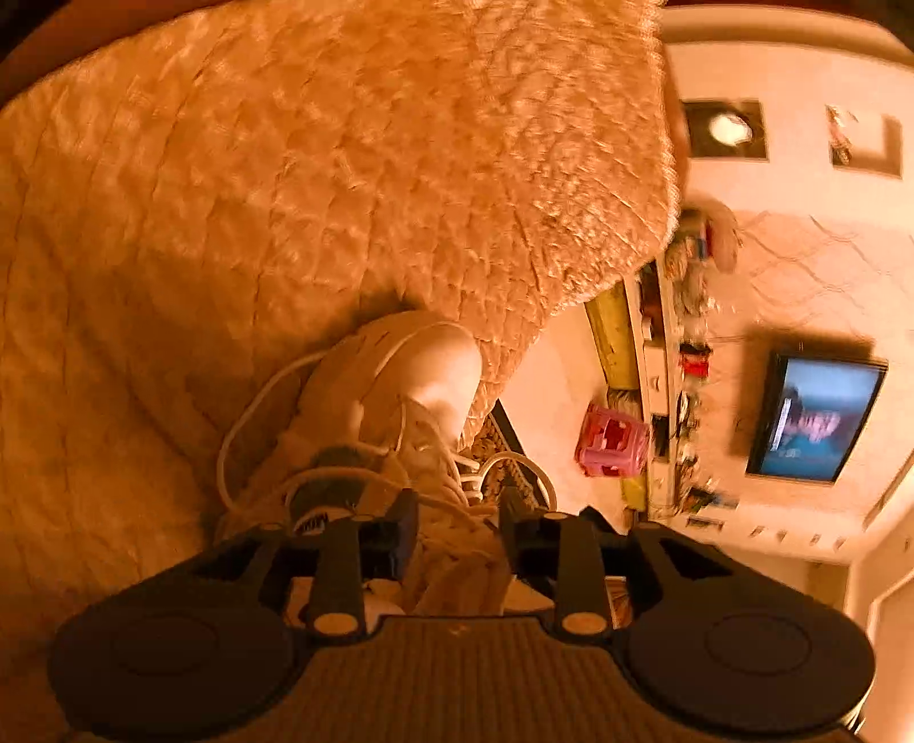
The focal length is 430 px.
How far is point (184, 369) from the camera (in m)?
0.211
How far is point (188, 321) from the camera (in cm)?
20.9
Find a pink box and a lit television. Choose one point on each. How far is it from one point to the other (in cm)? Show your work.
Pink box: pixel (612, 446), depth ~ 185.6 cm
Lit television: pixel (817, 418), depth ~ 173.2 cm
Difference across the image ~ 127.2 cm
Depth difference = 185.6 - 173.2 = 12.4 cm
Total distance = sqrt(difference across the image**2 + depth difference**2) = sqrt(127.2**2 + 12.4**2) = 127.8 cm
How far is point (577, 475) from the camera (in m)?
1.965
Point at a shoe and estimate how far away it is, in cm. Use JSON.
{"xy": [389, 412], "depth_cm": 26.2}
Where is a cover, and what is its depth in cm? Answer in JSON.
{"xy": [286, 172], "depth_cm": 24.5}
